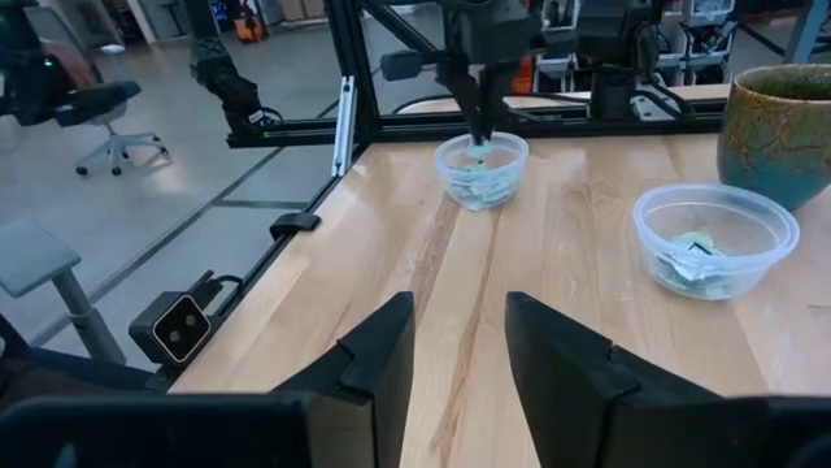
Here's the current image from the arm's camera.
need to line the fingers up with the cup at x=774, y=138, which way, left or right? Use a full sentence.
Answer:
Aligning the TCP with the cup at x=774, y=138 requires a shift to the right.
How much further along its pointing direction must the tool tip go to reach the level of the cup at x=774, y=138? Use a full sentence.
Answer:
In the pointing direction, the distance still to close between the jaws and the cup at x=774, y=138 is 25.3 cm.
